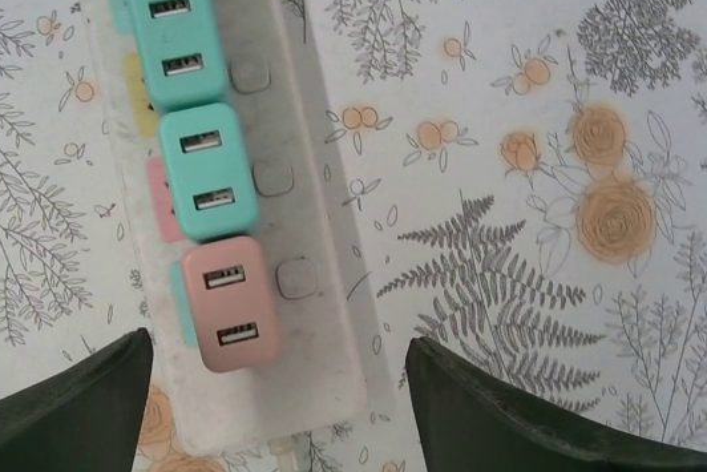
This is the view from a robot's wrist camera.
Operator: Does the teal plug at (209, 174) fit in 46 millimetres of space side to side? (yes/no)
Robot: yes
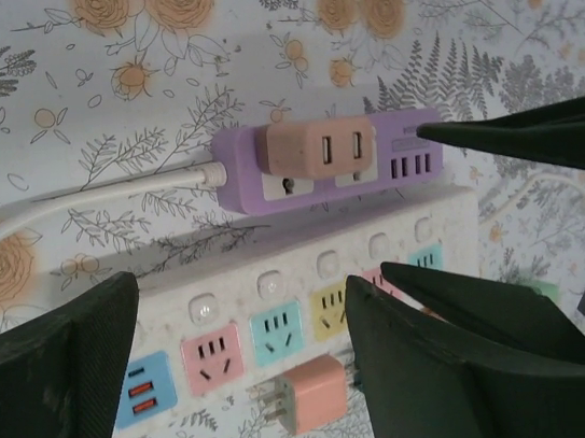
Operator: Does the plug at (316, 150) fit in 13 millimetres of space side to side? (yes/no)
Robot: no
